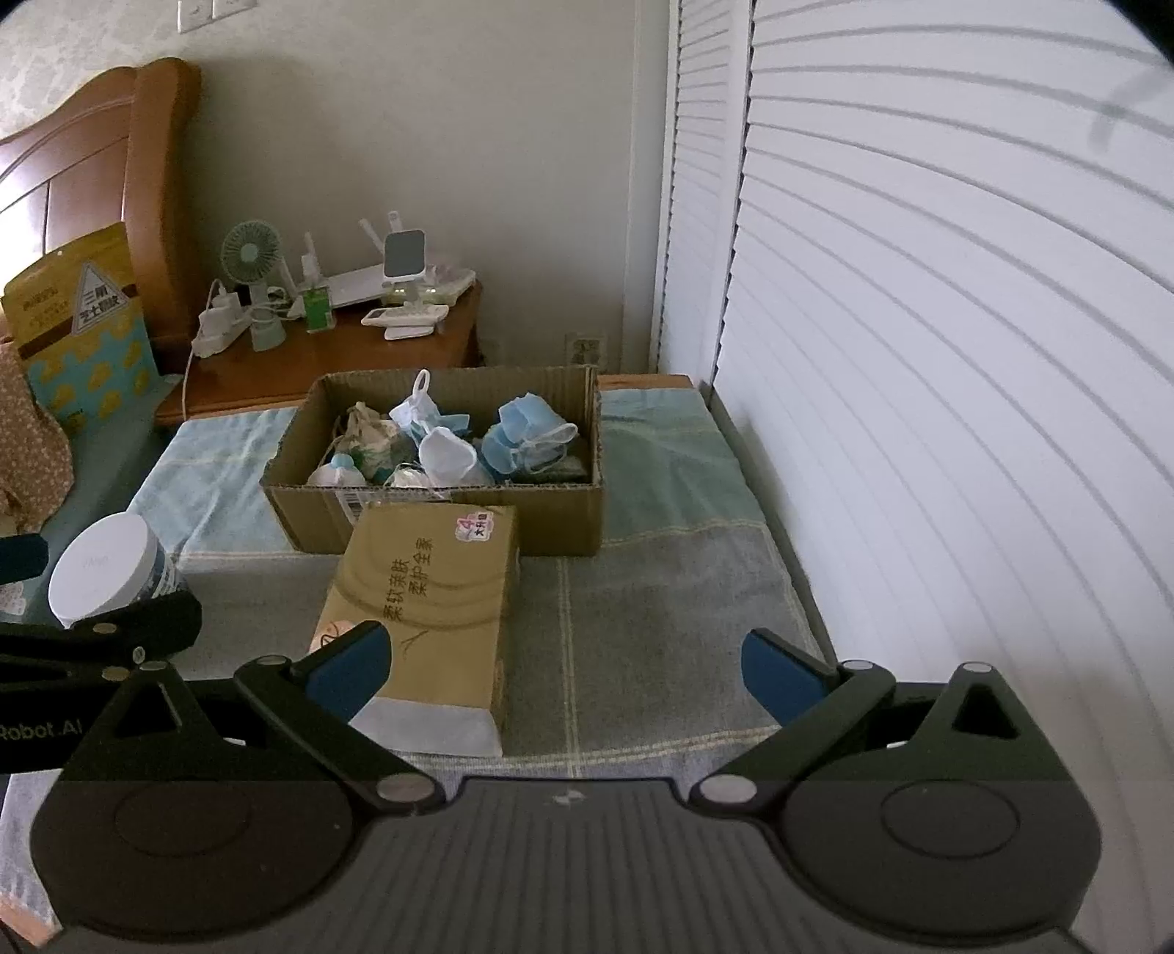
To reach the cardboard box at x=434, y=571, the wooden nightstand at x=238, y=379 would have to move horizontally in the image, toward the right.
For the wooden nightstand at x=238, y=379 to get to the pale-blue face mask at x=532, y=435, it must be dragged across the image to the right.
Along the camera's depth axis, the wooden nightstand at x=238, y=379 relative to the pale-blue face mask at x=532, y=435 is farther.
